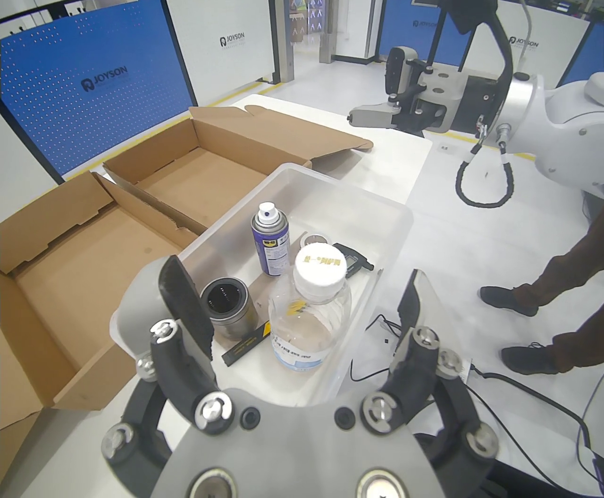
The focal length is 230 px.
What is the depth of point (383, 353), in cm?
93.0
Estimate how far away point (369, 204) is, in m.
0.306
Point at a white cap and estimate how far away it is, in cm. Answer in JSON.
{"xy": [321, 271], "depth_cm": 13.9}
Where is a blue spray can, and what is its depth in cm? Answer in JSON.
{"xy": [269, 239], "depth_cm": 26.2}
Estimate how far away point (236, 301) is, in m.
0.247
